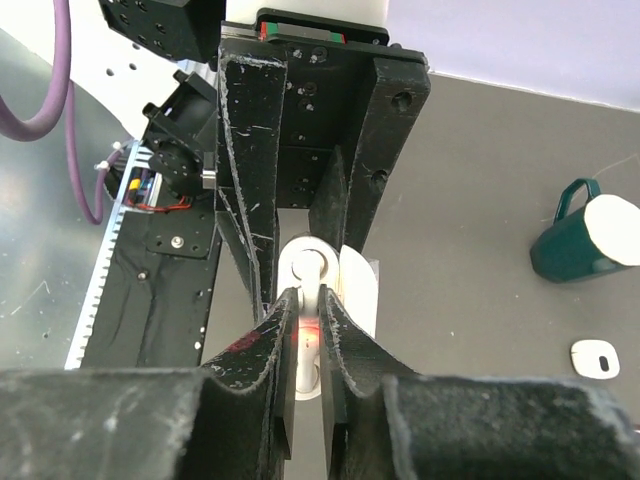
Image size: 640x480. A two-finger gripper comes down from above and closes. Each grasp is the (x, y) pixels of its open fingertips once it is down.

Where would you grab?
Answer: [[586, 333], [592, 382]]

